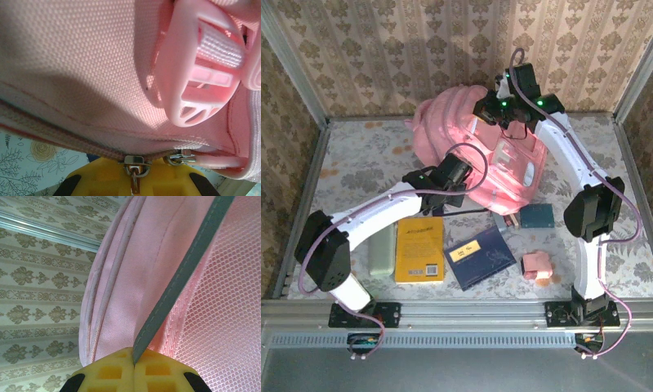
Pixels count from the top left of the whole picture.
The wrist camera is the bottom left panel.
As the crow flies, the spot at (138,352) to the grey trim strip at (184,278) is 4.0 cm.
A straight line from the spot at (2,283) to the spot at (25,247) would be 15.1 cm long.
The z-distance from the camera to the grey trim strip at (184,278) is 7.3 cm.
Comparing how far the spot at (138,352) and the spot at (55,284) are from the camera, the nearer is the spot at (138,352).
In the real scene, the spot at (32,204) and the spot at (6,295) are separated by 31.8 cm, point to point.
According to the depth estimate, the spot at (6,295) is 55.0 cm from the camera.
